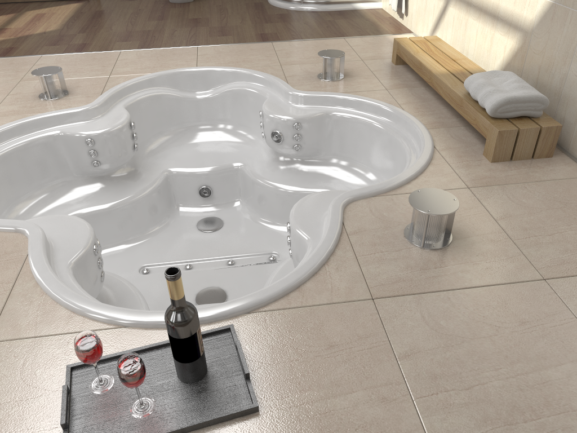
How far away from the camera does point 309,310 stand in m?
1.33

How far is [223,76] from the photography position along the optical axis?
2.92 m

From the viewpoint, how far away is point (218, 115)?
3014mm

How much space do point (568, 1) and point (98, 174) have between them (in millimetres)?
2254

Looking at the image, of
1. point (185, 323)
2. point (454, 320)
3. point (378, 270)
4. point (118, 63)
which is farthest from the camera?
point (118, 63)

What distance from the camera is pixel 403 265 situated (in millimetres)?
1474

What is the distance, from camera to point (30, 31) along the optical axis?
147 inches

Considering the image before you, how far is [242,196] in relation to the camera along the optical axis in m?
2.90

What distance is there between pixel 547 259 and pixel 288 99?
156 centimetres

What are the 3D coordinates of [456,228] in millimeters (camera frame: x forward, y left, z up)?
(1617, -544, -39)

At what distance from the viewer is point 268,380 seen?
1150mm

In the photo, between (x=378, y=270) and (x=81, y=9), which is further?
(x=81, y=9)

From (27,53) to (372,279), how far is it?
117 inches

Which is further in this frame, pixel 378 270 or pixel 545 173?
pixel 545 173

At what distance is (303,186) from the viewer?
2.61 meters

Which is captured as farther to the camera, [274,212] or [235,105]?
[235,105]

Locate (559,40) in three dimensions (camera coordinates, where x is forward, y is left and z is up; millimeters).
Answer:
(2016, -1092, 710)

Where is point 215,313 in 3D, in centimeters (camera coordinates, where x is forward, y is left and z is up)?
(130, 19, -25)

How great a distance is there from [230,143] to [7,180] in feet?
3.98

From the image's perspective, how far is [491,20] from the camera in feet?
8.21

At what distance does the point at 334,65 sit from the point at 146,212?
129cm

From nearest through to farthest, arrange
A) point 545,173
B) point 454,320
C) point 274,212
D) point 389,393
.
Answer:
point 389,393 → point 454,320 → point 545,173 → point 274,212

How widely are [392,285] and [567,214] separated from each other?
722 millimetres
